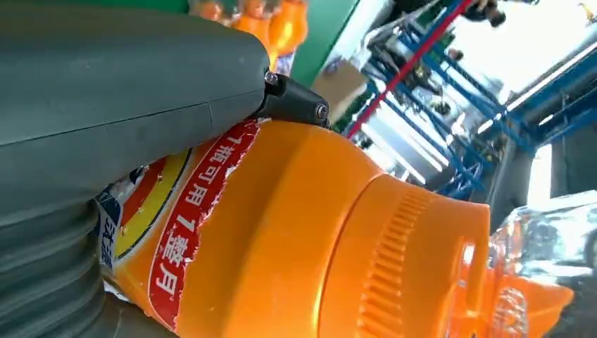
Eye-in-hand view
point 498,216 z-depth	11 ft
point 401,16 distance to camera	3 ft
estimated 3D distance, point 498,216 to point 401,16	10 ft
